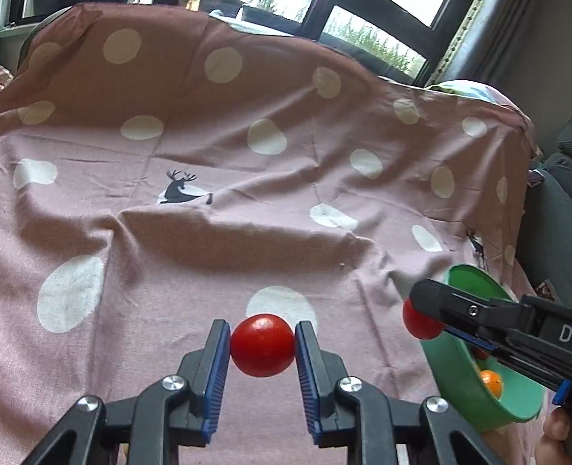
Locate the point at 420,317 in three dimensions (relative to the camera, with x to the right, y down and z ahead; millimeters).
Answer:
(68, 41, 128)

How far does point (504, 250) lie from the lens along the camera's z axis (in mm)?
568

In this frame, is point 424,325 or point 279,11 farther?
point 279,11

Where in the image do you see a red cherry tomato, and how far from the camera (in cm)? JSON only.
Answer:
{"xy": [263, 346], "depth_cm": 10.5}

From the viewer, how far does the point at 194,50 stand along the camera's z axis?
1.306 feet

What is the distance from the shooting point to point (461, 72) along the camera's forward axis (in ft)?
3.014

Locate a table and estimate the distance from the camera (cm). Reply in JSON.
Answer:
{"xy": [312, 115], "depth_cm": 48.3}

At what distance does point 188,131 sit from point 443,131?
0.545 metres

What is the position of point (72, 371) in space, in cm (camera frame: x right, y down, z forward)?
(-12.5, 7.9, 12.0)

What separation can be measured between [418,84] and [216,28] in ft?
3.961

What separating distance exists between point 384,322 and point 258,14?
1.206 m

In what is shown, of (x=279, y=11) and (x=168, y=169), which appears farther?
(x=279, y=11)

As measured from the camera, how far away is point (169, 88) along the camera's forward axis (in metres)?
0.405

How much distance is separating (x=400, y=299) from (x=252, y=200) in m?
0.196

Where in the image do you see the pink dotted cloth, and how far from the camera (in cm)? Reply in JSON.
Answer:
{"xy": [171, 241], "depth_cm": 24.0}

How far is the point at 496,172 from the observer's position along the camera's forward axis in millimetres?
536

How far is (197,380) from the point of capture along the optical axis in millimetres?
73

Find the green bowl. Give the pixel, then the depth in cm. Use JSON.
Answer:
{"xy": [453, 373], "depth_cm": 19.5}

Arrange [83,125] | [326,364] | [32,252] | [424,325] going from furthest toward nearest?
[83,125] > [32,252] > [424,325] > [326,364]

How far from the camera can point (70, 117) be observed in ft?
1.072

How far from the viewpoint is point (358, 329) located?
256 mm
